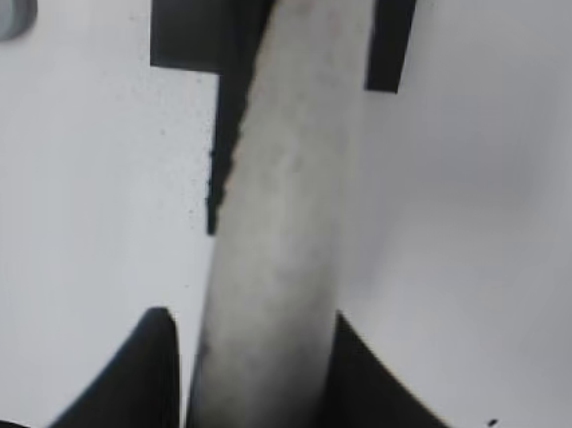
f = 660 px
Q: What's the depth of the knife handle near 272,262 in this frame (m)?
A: 0.078 meters, roughly.
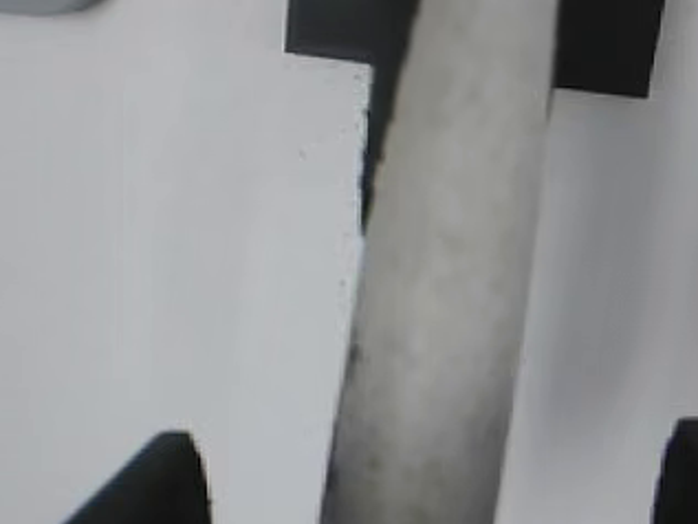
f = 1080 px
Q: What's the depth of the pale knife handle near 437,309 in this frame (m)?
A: 0.097 meters, roughly.
